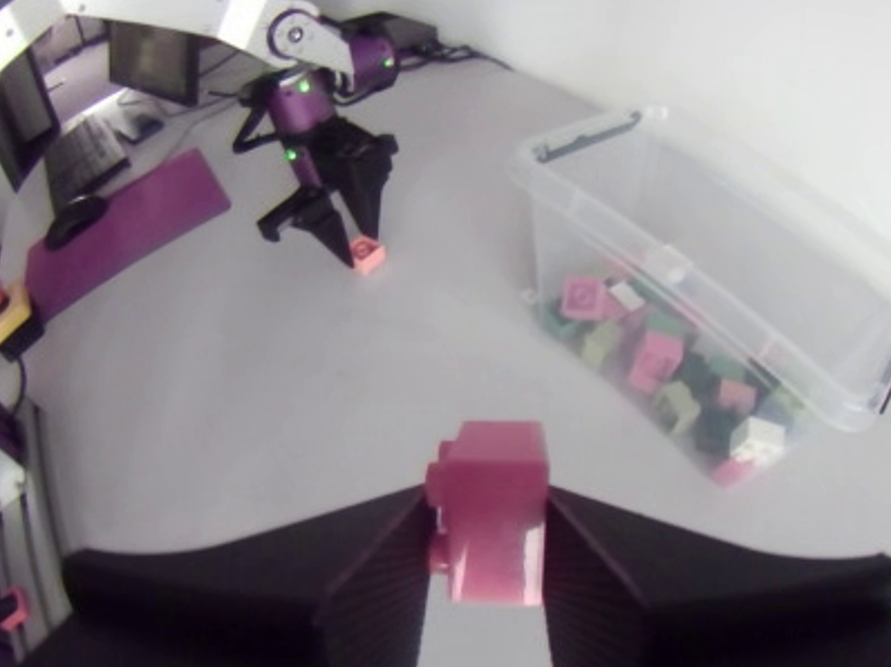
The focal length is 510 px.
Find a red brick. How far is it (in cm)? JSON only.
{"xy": [493, 522], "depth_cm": 9.4}
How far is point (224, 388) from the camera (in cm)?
41.8
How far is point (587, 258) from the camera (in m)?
0.339
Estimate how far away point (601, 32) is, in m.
0.655
